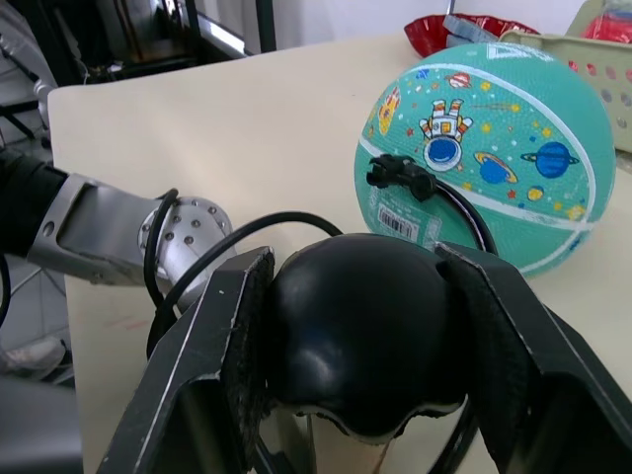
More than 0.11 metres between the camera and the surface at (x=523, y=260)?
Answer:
Yes
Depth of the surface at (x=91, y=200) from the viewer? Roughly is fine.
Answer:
0.23 metres
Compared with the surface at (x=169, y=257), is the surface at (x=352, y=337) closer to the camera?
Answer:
Yes
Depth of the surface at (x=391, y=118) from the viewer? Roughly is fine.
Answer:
0.23 metres
